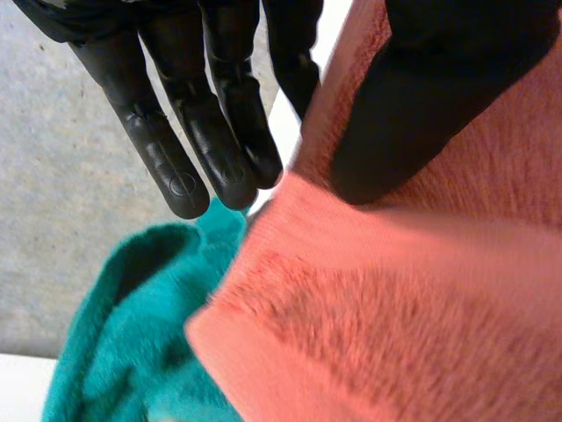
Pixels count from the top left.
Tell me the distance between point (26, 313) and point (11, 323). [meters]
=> Roughly 0.024 m.
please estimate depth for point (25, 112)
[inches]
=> Roughly 17.9 in from the viewpoint.
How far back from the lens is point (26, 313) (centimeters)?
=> I'd estimate 51.0 cm.
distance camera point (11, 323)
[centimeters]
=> I'd estimate 50.7 cm.
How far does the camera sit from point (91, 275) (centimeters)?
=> About 52.7 cm.
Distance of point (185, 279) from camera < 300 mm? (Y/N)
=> Y
